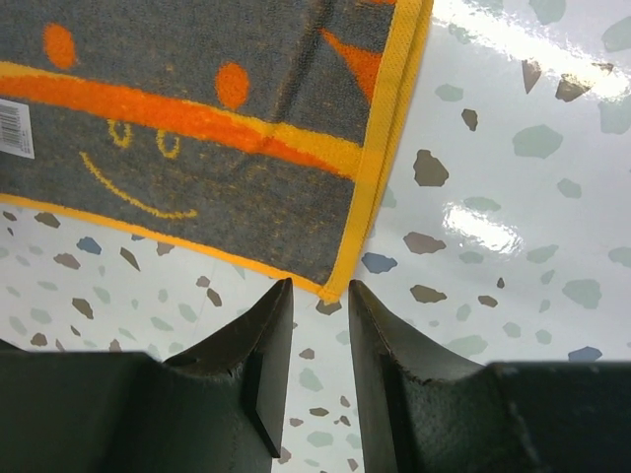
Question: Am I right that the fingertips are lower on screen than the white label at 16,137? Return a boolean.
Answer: True.

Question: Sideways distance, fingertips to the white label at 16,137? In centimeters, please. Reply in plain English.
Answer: For the fingers to line up with the white label at 16,137, the hand should shift 17.9 cm left.

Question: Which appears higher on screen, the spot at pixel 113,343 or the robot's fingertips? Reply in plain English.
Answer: In the image, the robot's fingertips appear higher than the spot at pixel 113,343.

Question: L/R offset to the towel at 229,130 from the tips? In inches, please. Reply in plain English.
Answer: The left/right displacement of the towel at 229,130 relative to the tool tip is 1.8 in left.

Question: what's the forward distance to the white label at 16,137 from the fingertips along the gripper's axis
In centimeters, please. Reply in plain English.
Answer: Along where the gripper points, the separation between its tips and the white label at 16,137 is 10.9 cm.

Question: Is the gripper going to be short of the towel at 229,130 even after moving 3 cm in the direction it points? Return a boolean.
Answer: True

